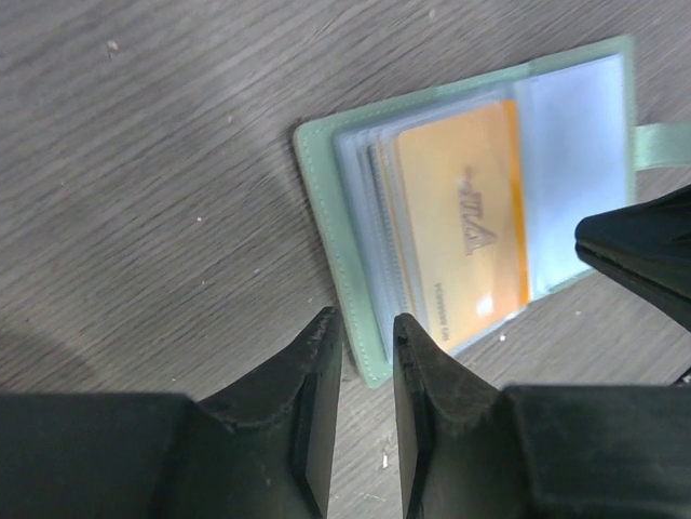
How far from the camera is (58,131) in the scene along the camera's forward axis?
0.131 meters

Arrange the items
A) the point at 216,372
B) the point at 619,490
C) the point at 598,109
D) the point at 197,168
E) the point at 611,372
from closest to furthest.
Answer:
the point at 619,490
the point at 197,168
the point at 216,372
the point at 598,109
the point at 611,372

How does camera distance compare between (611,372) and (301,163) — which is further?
(611,372)

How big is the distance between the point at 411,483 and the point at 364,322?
0.359 ft

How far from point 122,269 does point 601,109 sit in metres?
0.197

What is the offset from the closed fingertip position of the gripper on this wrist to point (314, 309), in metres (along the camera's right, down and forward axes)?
(-0.018, 0.000, 0.026)

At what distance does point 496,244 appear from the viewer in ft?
0.581

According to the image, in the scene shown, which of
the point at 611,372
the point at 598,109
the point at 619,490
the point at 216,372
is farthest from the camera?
the point at 611,372

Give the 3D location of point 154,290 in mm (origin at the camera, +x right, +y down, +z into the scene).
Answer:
(-60, 10, 152)

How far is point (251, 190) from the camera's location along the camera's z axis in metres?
0.155

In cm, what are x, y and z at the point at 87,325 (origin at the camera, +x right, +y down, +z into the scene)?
(-7.9, 2.0, 14.7)

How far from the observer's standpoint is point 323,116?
157 millimetres

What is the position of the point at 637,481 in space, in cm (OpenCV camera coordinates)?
(1.9, 1.4, 2.9)

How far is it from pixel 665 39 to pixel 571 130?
76mm

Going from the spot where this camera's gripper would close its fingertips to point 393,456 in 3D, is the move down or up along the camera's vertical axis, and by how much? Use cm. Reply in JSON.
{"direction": "down", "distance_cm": 7.1}

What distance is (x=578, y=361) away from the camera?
245mm

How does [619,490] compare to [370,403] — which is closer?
[619,490]

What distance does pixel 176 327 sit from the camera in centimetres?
15.8

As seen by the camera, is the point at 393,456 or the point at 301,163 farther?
the point at 393,456

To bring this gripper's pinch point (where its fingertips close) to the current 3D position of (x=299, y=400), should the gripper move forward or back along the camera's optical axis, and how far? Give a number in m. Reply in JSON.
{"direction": "back", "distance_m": 0.072}

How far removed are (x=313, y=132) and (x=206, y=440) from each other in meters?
0.130

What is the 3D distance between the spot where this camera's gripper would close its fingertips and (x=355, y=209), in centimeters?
3.8

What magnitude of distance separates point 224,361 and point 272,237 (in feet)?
0.156

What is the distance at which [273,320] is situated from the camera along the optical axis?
170 mm

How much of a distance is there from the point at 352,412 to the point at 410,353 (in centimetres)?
10.3

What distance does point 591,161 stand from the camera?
19.9 cm

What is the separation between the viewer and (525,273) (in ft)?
0.619
